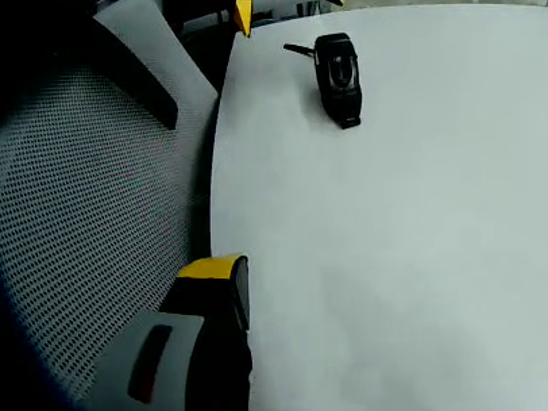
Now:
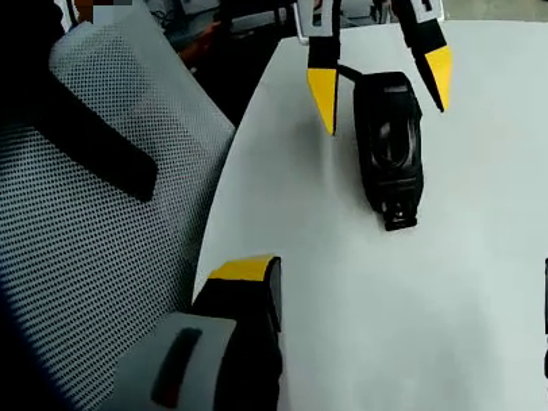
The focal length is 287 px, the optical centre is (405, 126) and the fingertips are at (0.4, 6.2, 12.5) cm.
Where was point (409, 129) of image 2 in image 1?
[351, 61]
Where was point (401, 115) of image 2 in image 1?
[346, 54]
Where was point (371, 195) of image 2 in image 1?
[329, 108]
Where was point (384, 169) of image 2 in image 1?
[337, 87]
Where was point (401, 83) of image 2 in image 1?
[343, 37]
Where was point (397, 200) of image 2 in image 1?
[347, 107]
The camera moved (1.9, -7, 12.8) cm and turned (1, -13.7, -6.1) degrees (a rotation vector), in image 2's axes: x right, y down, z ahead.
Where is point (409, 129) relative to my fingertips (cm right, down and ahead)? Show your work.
Same point in image 1: (351, 61)
Lens distortion: small
Corrected for the turn = (351, 61) rotated by (-1, 13.7, 6.1) degrees = (427, 65)
Disparity in y = 65 - 129 = -64 px
Pixels from centre = 65 - 126 = -61 px
Depth = (focal length * move down - pixels from centre * move ahead) / disparity = (287 * (-7) - (-61) * 12.8) / (-64) = (-2009 - (-780.8)) / (-64) = -1228.2 / (-64) = 19.2 cm
Right of the camera = (x - centre x) * depth / focal length = (409 - 405) * 19.2 / 287 = 0.3 cm
Down from the camera = (y - centre y) * depth / focal length = (129 - 126) * 19.2 / 287 = 0.2 cm
From the fingertips = (right, down, depth) - fingertips = (0.3, 0.2, 19.2) - (0.4, 6.2, 12.5) = (-0.1, -6.0, 6.7) cm
Would the fingertips close on that exact spot? no
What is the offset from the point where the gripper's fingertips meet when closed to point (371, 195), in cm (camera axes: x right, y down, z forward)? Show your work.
Same point in image 1: (329, 108)
Lens distortion: small
Corrected for the turn = (329, 108) rotated by (-1, 13.7, 6.1) degrees = (401, 109)
Disparity in y = 109 - 195 = -86 px
Pixels from centre = 109 - 126 = -17 px
Depth = (focal length * move down - pixels from centre * move ahead) / disparity = (287 * (-7) - (-17) * 12.8) / (-86) = (-2009 - (-217.6)) / (-86) = -1791.4 / (-86) = 20.8 cm
Right of the camera = (x - centre x) * depth / focal length = (371 - 405) * 20.8 / 287 = -2.5 cm
Down from the camera = (y - centre y) * depth / focal length = (195 - 126) * 20.8 / 287 = 5.0 cm
From the fingertips = (right, down, depth) - fingertips = (-2.5, 5.0, 20.8) - (0.4, 6.2, 12.5) = (-2.9, -1.2, 8.3) cm
Would the fingertips close on that exact spot? no
